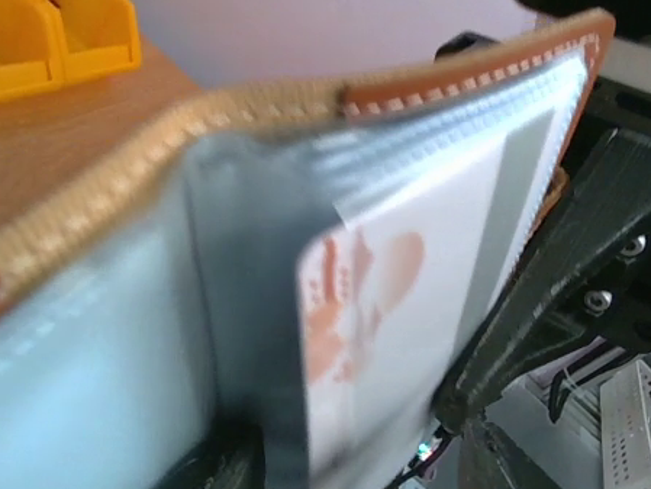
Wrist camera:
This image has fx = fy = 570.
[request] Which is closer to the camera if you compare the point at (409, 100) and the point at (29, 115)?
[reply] the point at (409, 100)
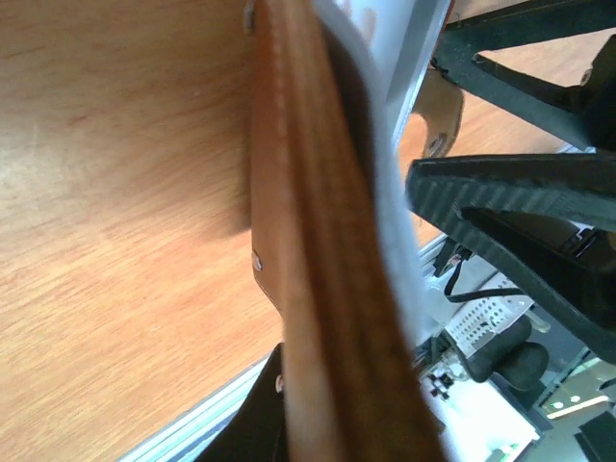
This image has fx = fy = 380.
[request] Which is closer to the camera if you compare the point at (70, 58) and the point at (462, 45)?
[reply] the point at (70, 58)
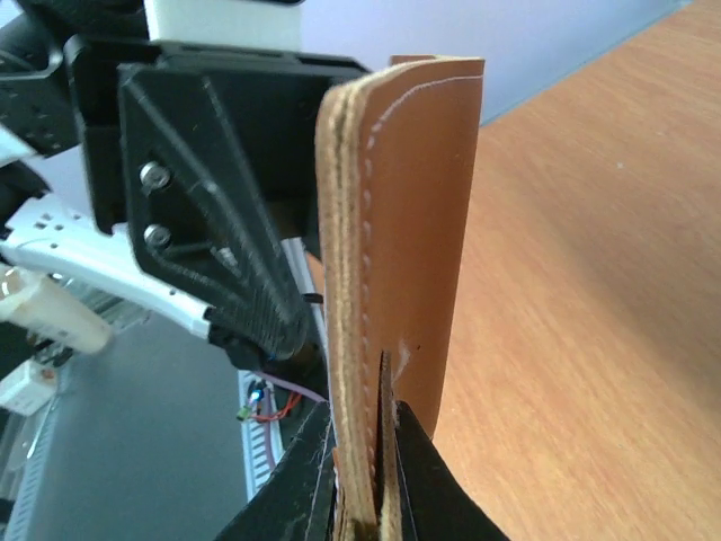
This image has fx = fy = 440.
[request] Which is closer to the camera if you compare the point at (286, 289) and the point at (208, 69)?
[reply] the point at (286, 289)
